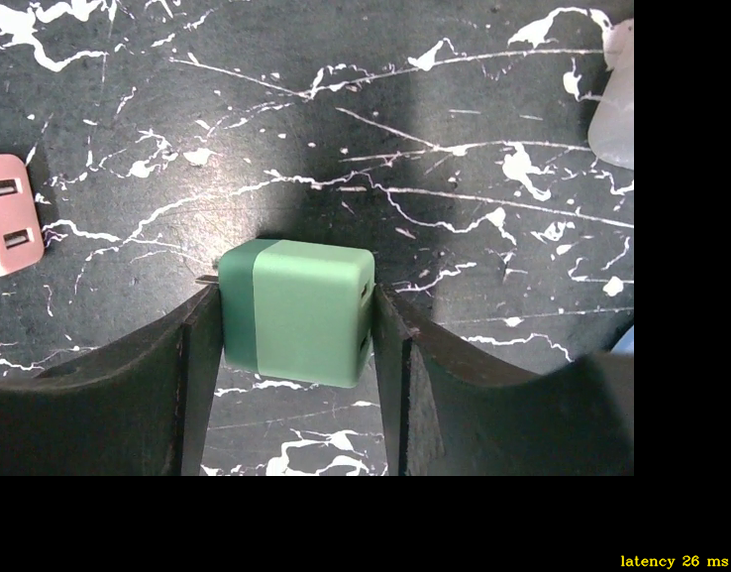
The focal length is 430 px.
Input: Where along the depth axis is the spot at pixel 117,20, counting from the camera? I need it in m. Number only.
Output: 0.144
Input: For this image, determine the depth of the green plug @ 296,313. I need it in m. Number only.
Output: 0.130
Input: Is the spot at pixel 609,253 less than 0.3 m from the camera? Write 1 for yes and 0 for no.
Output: 1
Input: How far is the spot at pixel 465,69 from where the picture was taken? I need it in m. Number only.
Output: 0.137
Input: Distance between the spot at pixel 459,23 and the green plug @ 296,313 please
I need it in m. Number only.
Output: 0.103
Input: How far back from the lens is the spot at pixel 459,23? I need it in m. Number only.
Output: 0.135
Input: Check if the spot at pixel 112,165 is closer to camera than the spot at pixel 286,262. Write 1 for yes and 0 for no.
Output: 0
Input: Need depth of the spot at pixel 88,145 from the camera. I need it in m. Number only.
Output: 0.154
